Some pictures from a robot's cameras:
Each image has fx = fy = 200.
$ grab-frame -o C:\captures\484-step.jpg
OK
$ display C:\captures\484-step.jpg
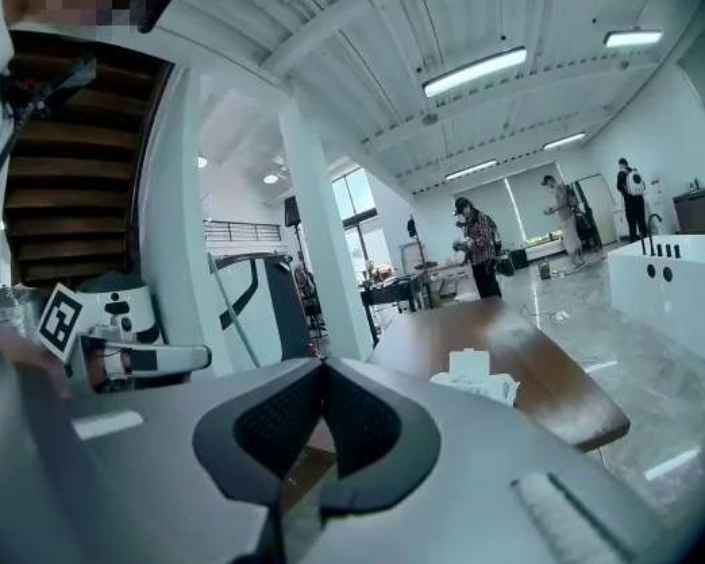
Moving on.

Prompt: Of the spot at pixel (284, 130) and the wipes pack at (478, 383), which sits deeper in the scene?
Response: the spot at pixel (284, 130)

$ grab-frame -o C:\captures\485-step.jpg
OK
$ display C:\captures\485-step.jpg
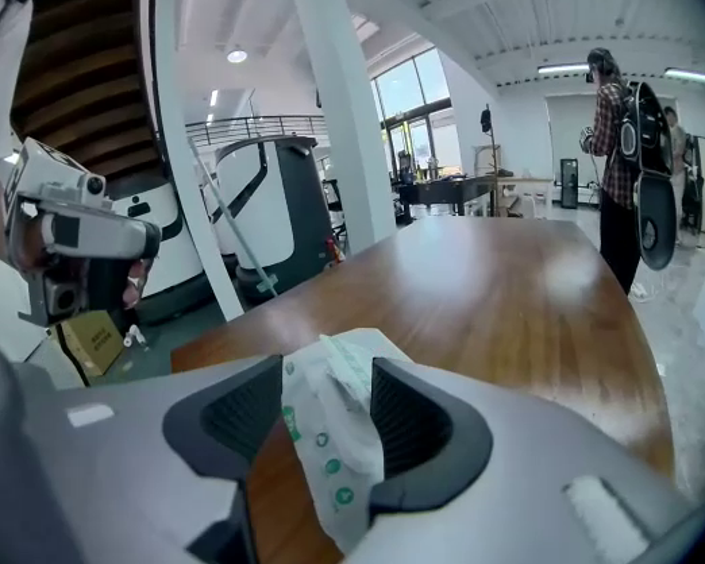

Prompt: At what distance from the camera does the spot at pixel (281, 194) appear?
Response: 3.7 feet

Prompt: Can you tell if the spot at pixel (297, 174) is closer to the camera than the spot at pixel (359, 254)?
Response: nope

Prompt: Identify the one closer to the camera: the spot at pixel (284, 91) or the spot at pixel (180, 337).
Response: the spot at pixel (180, 337)

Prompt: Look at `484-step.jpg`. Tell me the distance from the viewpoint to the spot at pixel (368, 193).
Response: 21.6 feet

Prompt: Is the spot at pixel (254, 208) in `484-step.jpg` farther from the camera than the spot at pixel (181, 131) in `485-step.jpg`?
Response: yep

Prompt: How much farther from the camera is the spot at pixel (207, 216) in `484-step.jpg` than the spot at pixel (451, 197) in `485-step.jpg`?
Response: 13.7 feet

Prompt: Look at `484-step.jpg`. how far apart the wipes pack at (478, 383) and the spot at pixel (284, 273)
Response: 4.6 feet

